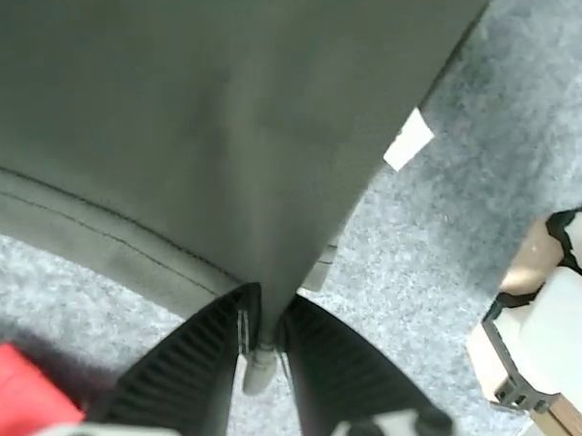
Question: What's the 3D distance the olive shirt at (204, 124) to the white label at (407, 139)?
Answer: 77 millimeters

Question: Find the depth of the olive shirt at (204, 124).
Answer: 136 millimeters

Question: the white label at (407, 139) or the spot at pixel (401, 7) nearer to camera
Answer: the spot at pixel (401, 7)

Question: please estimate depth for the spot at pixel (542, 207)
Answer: 194 millimeters

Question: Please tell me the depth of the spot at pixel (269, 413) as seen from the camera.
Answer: 214 millimeters

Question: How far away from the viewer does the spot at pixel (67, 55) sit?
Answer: 121 millimeters

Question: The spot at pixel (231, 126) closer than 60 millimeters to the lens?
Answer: nope

